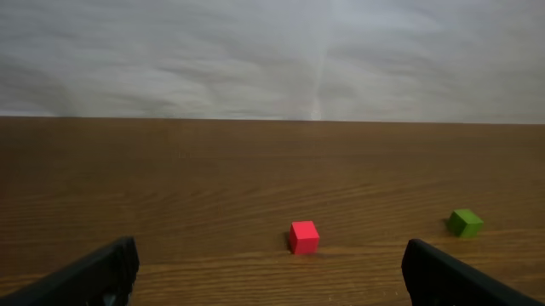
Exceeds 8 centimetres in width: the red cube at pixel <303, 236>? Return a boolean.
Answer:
False
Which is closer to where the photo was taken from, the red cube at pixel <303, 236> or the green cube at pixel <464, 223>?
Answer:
Pretty sure it's the red cube.
